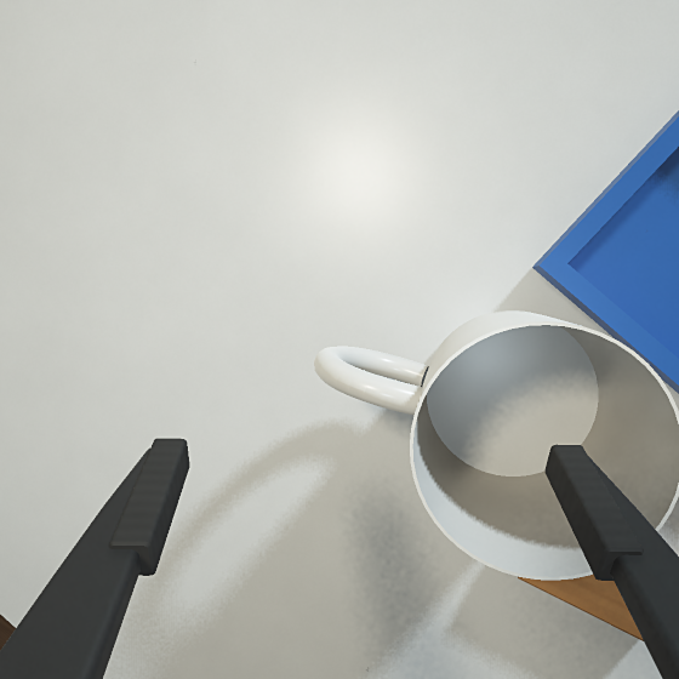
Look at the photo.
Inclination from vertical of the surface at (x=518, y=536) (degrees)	0
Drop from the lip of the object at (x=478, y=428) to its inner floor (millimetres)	93
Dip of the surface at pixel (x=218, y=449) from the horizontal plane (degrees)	0
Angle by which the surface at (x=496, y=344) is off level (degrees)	0
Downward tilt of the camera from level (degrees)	78
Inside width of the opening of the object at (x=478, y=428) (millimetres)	75
